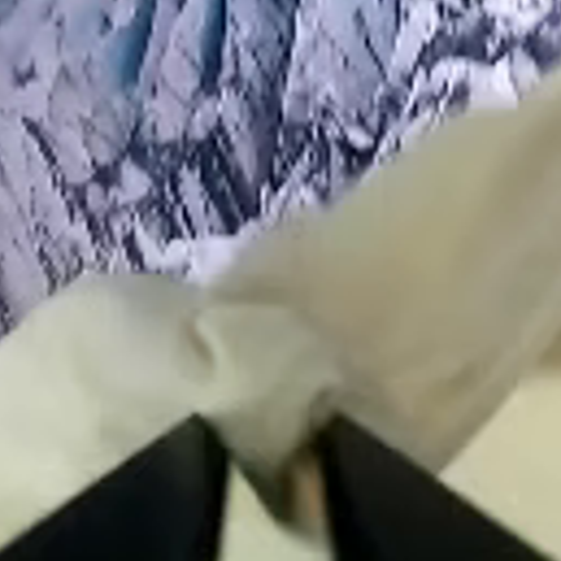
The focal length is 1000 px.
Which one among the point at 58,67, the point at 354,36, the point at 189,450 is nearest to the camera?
the point at 189,450

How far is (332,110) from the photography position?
0.379 m

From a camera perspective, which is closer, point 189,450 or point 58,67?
point 189,450

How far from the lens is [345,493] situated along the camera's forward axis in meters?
0.134

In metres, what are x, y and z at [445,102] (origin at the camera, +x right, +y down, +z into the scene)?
(0.057, -0.062, 0.348)

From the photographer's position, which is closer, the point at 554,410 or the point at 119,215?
the point at 554,410

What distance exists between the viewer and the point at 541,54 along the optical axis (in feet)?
1.073

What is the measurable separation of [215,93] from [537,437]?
19.9cm

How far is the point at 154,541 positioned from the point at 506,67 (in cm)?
26.0

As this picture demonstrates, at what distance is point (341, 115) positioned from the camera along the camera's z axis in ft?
1.235

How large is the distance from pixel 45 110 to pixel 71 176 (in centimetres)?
3.5

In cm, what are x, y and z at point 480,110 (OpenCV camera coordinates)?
(6.7, -5.7, 33.8)

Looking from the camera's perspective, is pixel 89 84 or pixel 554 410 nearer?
pixel 554 410

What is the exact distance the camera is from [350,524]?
0.133 meters

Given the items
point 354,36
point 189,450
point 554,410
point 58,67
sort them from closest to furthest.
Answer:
1. point 189,450
2. point 554,410
3. point 354,36
4. point 58,67

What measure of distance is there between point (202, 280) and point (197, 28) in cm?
10.5

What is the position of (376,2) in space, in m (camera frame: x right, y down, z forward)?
(0.034, -0.100, 0.362)

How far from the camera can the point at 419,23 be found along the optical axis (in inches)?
13.84

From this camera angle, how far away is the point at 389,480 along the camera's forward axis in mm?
130

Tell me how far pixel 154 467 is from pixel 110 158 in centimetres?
33.5

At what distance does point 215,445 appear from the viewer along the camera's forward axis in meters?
0.145

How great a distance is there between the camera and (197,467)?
0.438 ft

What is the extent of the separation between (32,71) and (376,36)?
0.192 meters
